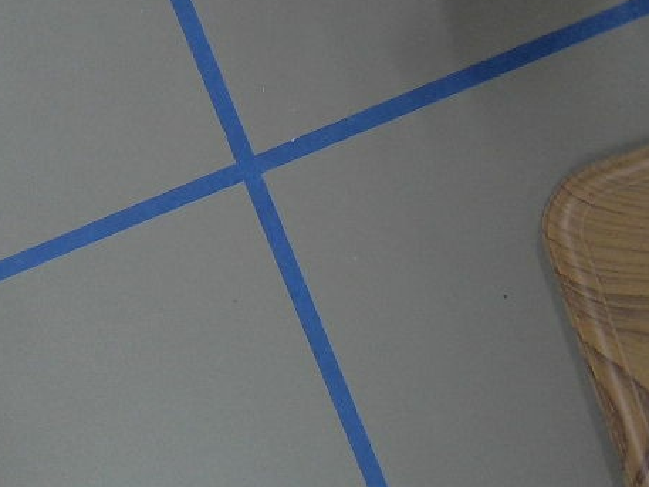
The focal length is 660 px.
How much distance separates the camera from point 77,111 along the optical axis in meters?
0.336

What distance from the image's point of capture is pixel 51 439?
0.349 metres

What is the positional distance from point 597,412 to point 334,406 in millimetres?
133

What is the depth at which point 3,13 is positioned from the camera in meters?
0.332

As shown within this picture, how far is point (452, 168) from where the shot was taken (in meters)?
0.340

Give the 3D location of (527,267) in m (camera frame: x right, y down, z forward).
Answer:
(0.103, 0.012, 0.343)

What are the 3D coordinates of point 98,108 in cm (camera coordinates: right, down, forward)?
(-11.8, -7.1, 33.6)

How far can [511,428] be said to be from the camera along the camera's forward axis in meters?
0.349

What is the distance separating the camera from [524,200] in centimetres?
34.1

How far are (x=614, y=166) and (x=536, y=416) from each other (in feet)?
0.431

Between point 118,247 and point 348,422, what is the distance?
15.2 cm

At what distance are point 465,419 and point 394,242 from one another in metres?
0.099

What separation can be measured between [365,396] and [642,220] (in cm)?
16.1

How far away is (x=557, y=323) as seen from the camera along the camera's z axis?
13.58 inches

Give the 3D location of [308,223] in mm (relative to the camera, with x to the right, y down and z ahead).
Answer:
(-8, -10, 341)

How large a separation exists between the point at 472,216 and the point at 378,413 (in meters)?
0.113

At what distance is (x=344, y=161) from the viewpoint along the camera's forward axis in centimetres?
33.9

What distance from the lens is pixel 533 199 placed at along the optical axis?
1.118 feet
